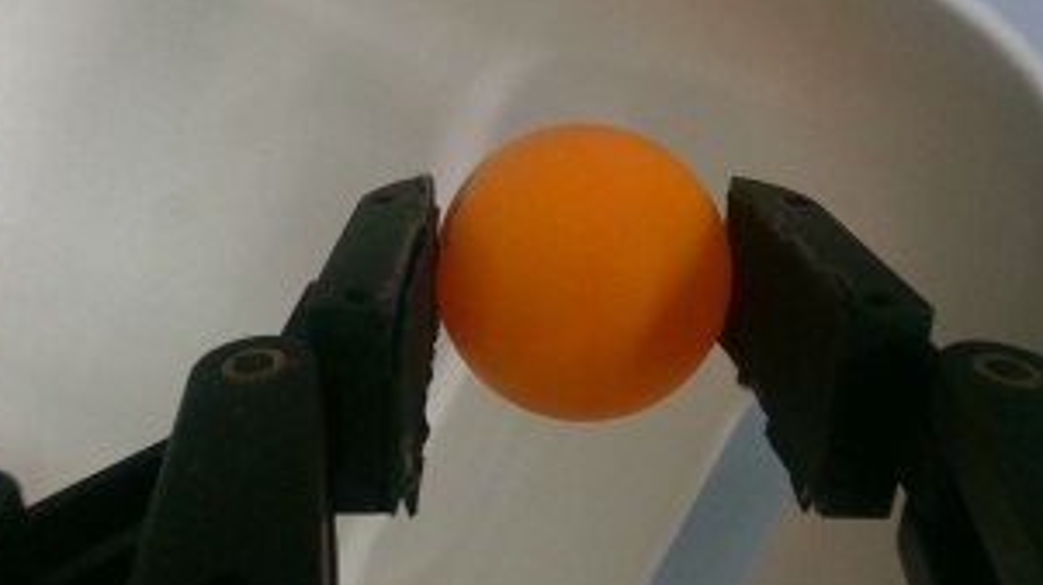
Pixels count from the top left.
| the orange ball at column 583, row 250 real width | 3.4 centimetres. |
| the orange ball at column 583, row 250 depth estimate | 8.0 centimetres. |
